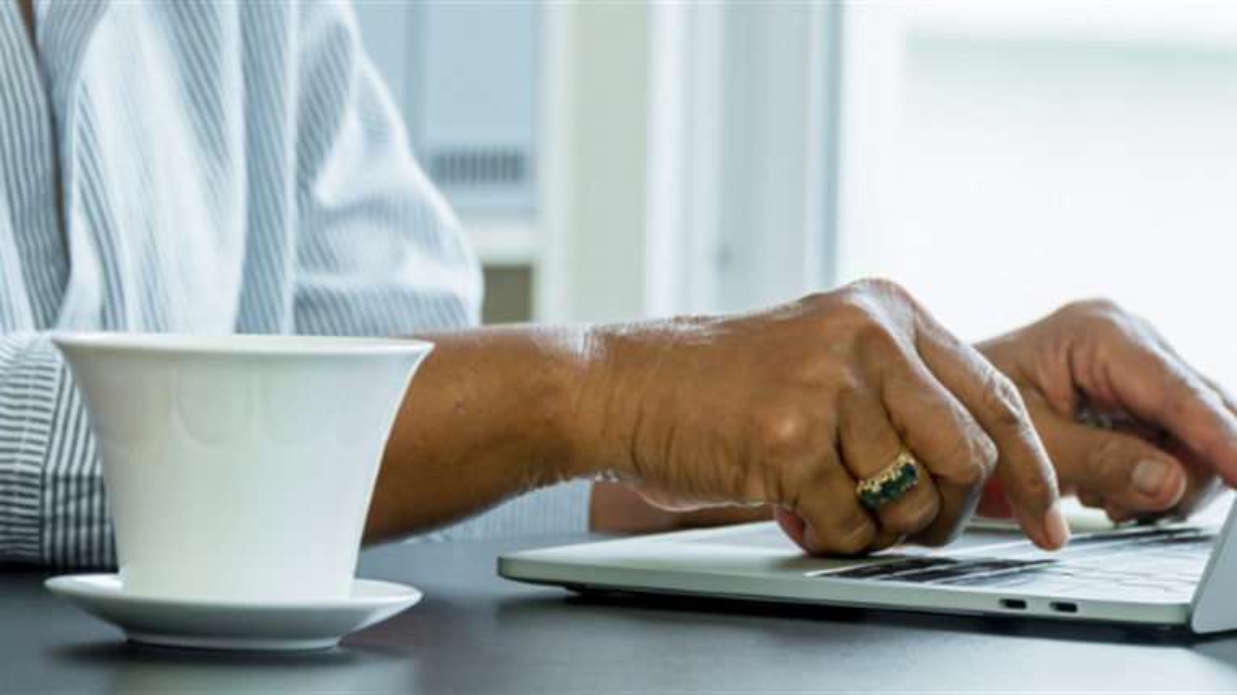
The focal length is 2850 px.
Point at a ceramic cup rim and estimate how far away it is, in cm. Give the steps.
Pixel: (241, 345)
Endpoints: (50, 338), (432, 345)
Size in the image = √((432 − 50)² + (345 − 338)²) = 382 px
True size ≈ 10.5 cm
Distance from the camera = focal length × true size ÷ size in the image = 2850 × 10.5 ÷ 382 = 78.3 cm
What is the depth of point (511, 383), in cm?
105.9
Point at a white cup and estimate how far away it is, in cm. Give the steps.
Pixel: (241, 456)
Endpoints: (102, 456), (380, 456)
Size in the image = 380 − 102 = 278 px
True size ≈ 7.7 cm
Distance from the camera = focal length × true size ÷ size in the image = 2850 × 7.7 ÷ 278 = 78.9 cm
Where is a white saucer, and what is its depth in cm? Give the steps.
Pixel: (233, 616)
Endpoints: (46, 584), (417, 600)
Size in the image = √((417 − 46)² + (600 − 584)²) = 371 px
True size ≈ 10.4 cm
Distance from the camera = focal length × true size ÷ size in the image = 2850 × 10.4 ÷ 371 = 79.9 cm
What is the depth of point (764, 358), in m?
1.005
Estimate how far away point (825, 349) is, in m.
0.991
